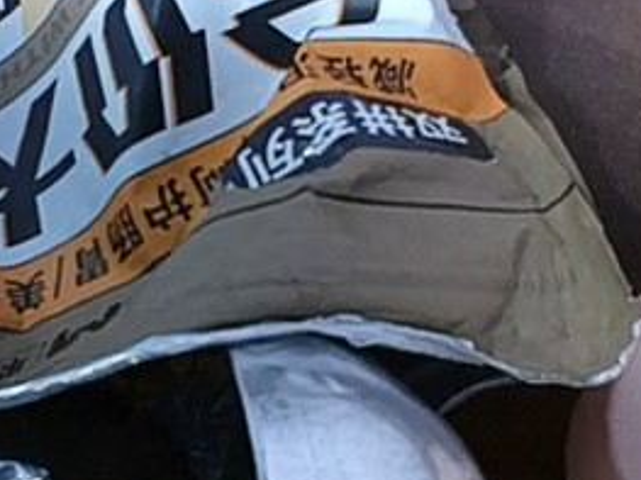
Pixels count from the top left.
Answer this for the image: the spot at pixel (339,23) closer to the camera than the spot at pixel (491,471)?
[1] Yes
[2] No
1

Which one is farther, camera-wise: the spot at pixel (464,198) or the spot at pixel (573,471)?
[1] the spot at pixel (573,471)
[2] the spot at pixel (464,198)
1

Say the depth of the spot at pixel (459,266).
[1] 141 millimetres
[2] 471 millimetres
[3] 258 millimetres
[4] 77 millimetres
1

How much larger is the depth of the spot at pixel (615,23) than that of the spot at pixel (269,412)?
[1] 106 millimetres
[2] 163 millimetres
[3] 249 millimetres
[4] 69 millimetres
2

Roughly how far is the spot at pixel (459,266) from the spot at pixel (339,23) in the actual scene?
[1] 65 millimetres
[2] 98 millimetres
1

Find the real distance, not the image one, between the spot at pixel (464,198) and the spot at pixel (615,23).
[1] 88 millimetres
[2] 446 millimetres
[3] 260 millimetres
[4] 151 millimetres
4

